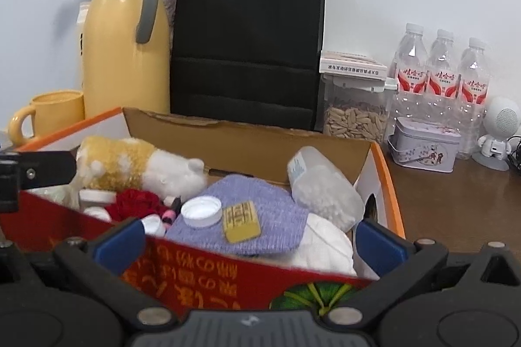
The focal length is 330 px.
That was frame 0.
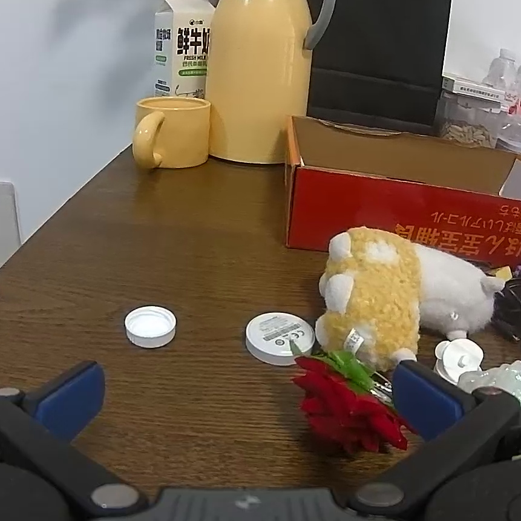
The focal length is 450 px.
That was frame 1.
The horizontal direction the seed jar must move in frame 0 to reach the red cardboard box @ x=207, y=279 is left.
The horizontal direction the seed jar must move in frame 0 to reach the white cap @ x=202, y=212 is left.
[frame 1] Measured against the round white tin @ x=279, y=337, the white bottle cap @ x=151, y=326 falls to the left in the image.
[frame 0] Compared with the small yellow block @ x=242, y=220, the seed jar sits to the right in the photo.
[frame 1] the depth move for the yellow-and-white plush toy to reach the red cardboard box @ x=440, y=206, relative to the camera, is farther
